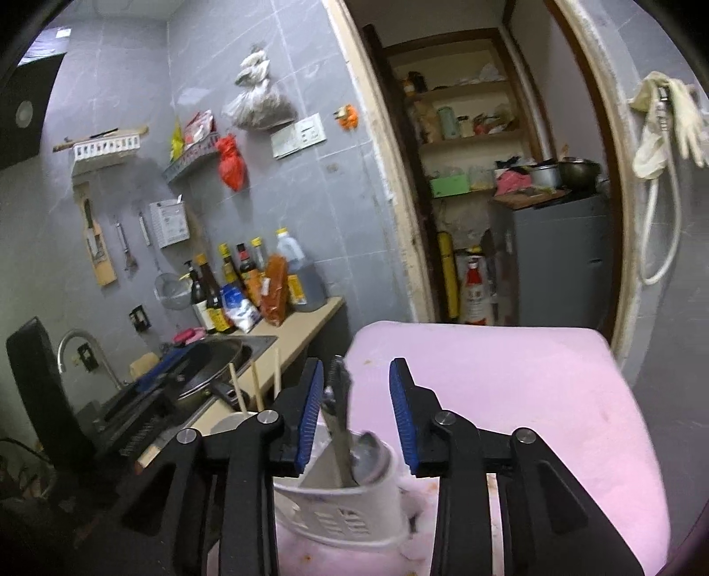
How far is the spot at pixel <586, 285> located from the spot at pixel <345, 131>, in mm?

1116 mm

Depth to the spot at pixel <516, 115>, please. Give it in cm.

133.6 cm

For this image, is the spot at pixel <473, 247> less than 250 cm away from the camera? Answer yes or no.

Yes

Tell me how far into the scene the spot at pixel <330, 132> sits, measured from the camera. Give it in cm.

64.8 cm

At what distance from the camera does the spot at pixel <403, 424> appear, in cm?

8.8 cm

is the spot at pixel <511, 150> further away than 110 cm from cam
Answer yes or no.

Yes

